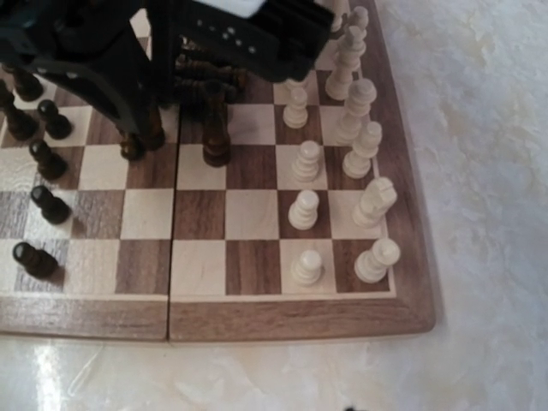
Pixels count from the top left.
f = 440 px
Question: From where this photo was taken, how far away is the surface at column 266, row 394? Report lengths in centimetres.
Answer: 22.9

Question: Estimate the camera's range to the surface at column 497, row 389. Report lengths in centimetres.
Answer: 23.6

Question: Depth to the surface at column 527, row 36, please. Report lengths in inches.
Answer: 14.4

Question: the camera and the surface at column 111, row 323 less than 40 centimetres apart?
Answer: yes

